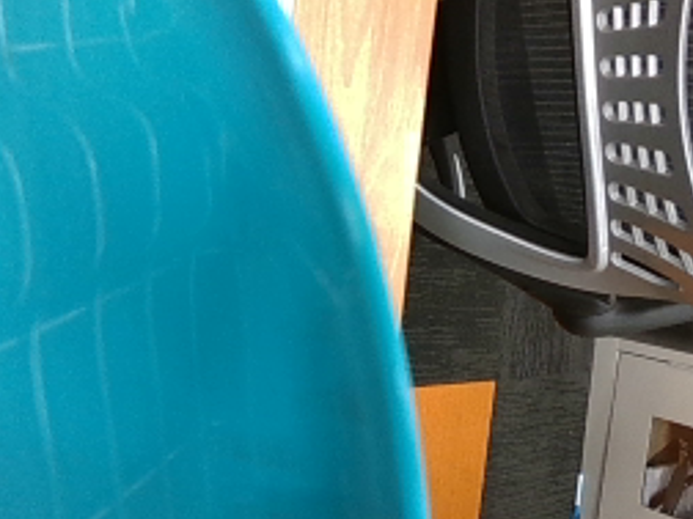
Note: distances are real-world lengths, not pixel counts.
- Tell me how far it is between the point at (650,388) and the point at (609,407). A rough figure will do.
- 0.1 metres.
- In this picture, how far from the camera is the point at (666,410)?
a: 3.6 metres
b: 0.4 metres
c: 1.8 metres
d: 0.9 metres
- c
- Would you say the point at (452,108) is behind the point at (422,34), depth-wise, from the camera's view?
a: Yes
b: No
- a
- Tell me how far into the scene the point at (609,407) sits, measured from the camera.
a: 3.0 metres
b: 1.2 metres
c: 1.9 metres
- c
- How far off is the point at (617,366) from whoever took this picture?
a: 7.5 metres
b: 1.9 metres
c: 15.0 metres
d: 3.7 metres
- b
